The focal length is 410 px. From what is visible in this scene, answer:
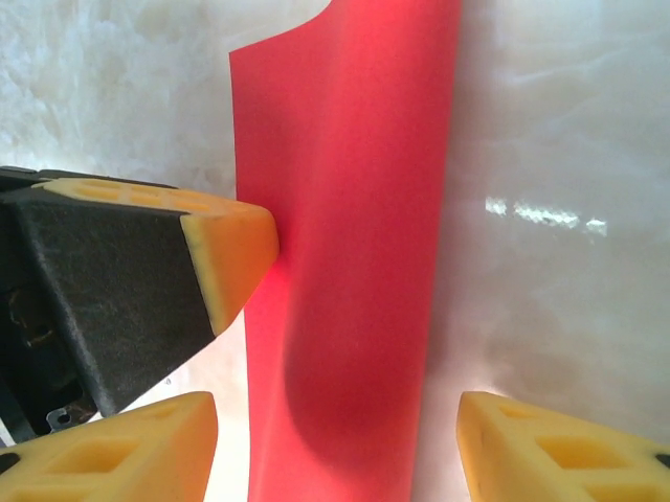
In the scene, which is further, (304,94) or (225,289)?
(304,94)

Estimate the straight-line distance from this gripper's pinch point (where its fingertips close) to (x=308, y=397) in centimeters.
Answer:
1.7

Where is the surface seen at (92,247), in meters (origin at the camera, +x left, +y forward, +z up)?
(0.047, 0.078, 0.002)

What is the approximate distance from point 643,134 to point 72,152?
253 millimetres

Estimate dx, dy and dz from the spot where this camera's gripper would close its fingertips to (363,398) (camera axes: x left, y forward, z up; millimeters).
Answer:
(-6, 9, -1)

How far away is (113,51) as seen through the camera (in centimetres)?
18.9

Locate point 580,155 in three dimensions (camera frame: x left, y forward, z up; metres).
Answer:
(-0.051, 0.086, 0.021)

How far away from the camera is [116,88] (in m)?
0.191

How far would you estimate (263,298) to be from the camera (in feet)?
0.466

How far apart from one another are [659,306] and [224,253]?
0.302 ft

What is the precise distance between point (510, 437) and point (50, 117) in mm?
281

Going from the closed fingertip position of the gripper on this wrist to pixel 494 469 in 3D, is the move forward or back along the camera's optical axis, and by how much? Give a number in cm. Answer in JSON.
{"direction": "back", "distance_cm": 2.1}

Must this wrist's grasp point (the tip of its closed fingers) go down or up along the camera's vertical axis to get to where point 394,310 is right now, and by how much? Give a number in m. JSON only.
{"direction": "up", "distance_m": 0.022}

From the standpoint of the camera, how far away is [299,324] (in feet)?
0.360

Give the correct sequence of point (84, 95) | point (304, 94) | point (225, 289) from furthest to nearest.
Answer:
point (84, 95) > point (304, 94) > point (225, 289)

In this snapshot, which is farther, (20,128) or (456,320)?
(20,128)

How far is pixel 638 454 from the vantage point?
0.062m

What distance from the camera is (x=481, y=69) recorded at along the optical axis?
9.5cm

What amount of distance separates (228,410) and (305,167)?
106 mm

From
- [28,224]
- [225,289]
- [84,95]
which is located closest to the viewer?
[28,224]

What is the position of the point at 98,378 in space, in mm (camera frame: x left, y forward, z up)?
(51, 89, -27)

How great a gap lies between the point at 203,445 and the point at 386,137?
7.8cm

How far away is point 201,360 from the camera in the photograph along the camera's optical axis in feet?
0.571

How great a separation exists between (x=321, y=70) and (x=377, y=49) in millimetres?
26

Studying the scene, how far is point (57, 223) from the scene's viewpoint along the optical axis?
75 mm

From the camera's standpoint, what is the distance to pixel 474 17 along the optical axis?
9.5 cm
